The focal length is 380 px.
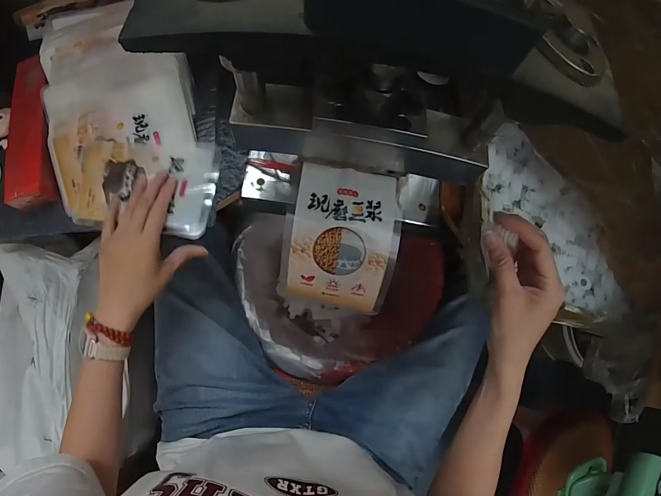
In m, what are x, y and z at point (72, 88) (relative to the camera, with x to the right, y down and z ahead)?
(-0.284, -0.200, 0.339)

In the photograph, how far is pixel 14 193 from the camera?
317 mm

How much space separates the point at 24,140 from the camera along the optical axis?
0.329m

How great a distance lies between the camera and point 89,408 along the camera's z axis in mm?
302

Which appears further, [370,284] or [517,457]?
[517,457]

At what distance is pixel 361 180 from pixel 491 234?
0.132 meters

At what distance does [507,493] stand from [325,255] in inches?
30.02

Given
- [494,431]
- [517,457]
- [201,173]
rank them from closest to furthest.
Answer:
[494,431] → [201,173] → [517,457]

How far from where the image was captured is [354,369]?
560 millimetres

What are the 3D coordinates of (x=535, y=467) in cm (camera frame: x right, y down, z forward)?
(46.2, 43.3, 62.2)

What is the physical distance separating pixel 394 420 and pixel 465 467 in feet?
0.553

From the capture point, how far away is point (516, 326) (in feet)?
0.903

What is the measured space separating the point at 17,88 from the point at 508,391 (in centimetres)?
65.5

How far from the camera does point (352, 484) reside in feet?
0.917

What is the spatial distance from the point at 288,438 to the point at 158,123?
0.364 m

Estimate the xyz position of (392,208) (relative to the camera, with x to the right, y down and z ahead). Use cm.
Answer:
(6.0, -3.9, 36.1)

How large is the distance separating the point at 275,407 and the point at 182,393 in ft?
0.429

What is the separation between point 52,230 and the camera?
1.186 feet

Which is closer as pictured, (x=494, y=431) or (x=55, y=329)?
(x=494, y=431)

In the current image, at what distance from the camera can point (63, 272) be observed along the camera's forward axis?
17.14 inches

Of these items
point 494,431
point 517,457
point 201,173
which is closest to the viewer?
point 494,431

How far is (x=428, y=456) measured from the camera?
48.1 cm

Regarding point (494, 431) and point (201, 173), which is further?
point (201, 173)
